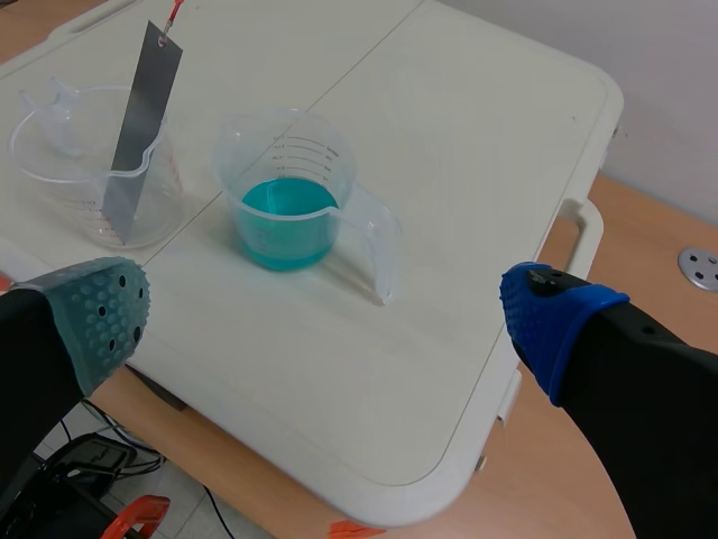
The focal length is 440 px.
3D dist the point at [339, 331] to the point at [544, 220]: 215 mm
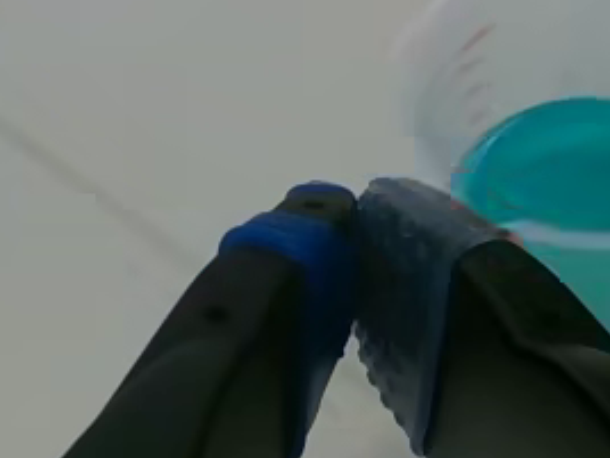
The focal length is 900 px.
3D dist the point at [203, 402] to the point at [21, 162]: 297 mm
